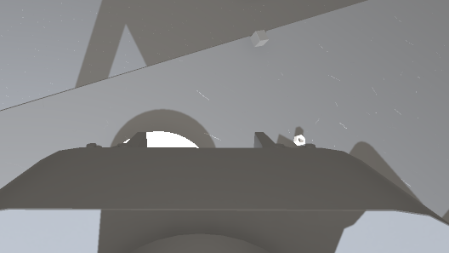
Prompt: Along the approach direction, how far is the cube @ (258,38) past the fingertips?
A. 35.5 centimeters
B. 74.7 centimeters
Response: A

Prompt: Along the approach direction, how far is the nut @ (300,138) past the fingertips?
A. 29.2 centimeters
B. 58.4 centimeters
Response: A

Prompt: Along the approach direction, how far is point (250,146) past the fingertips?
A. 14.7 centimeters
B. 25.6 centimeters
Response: B

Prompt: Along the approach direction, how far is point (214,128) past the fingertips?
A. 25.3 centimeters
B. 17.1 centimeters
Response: A

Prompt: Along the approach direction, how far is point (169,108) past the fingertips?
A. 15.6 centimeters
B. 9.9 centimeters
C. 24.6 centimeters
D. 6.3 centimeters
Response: C

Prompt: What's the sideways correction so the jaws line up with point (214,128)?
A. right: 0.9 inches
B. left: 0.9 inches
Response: A

